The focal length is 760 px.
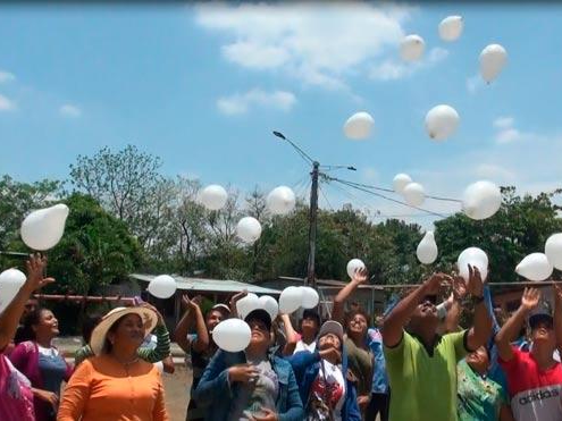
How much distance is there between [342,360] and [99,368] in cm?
201

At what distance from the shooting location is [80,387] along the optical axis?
3.56m

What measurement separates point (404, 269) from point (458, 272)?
3287 centimetres

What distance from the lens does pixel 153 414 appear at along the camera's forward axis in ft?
12.4

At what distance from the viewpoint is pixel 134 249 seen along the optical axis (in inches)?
1121

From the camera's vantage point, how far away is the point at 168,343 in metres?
4.82

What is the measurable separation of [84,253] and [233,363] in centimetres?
2222

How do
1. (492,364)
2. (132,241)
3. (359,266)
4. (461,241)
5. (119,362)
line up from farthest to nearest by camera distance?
(461,241) > (132,241) > (359,266) > (492,364) > (119,362)

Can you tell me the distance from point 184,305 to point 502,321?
309cm

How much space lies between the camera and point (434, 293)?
3.87 m

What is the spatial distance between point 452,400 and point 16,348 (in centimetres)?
248

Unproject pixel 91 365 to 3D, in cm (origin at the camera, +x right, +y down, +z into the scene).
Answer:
(-91, 75, 365)

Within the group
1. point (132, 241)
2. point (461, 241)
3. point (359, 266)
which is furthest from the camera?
point (461, 241)

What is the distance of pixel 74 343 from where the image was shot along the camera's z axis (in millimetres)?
23205

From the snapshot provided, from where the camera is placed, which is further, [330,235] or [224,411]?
[330,235]

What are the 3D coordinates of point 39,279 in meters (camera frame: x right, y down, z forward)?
(-1.11, 0.32, 3.48)

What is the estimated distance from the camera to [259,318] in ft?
14.3

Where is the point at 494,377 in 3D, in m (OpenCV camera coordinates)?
(1.25, 0.98, 4.43)

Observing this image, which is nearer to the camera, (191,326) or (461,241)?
(191,326)

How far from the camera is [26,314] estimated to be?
4676mm

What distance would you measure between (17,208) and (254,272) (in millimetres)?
12510

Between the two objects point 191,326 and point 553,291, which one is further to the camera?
point 191,326

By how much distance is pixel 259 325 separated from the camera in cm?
435
